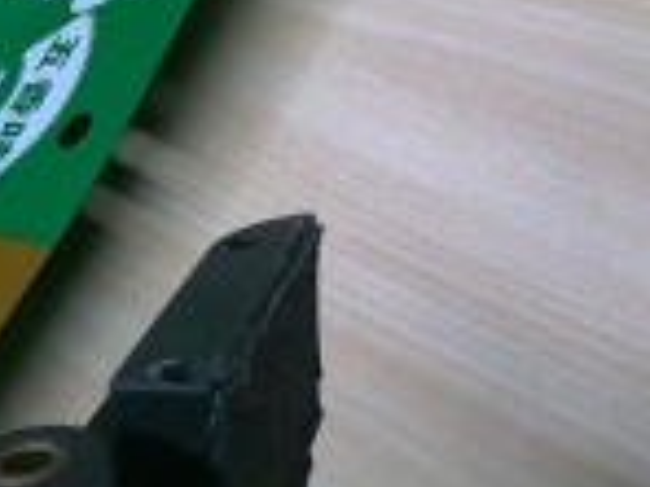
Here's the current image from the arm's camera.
[request] If you measured straight from point 406,318 to point 217,375 with a ruler, what would you get (m)? A rough figure will do.
[reply] 0.09 meters
[request] How far is it from point 419,195 over to point 393,304 (m)? A rough figure will do.
[reply] 0.02 meters
[request] Point 217,375 or point 393,304, farther from camera?
[reply] Point 393,304
[request] From where this photo was taken, how far away is point 85,151 (m)? A rough figure will do.
[reply] 0.17 meters
